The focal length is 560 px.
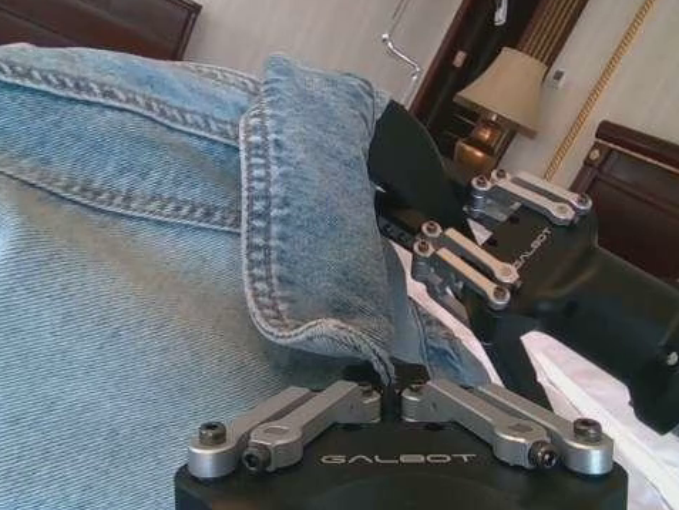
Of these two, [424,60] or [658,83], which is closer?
[658,83]

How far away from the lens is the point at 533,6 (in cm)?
359.7

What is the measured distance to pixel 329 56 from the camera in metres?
3.627

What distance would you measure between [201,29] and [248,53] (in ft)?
1.016

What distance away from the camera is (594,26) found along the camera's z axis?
2604 millimetres

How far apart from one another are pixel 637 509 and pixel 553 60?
257.4 cm

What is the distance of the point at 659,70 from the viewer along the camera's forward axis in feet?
7.303

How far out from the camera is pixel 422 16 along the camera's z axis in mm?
3685

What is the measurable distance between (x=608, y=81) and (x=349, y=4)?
1.768 m

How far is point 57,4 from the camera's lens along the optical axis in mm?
2634

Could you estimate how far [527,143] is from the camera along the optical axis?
2.792 metres

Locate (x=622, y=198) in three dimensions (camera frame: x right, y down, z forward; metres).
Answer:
(1.109, -0.220, 2.162)

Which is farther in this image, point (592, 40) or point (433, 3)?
point (433, 3)

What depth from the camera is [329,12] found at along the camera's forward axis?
3501 millimetres

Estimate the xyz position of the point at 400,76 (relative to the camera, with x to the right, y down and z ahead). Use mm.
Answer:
(418, -1220, 3799)

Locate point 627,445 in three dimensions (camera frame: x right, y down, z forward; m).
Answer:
(0.421, 0.278, 0.811)

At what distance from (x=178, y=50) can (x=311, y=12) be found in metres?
0.986

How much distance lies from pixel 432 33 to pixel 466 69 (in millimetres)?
333

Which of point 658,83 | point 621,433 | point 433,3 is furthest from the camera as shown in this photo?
point 433,3

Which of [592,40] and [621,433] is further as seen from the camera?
[592,40]

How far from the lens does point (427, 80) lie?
3.803 m

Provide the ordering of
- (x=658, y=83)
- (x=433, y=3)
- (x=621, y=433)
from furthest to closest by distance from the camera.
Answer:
(x=433, y=3) > (x=658, y=83) > (x=621, y=433)

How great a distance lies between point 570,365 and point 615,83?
6.210ft
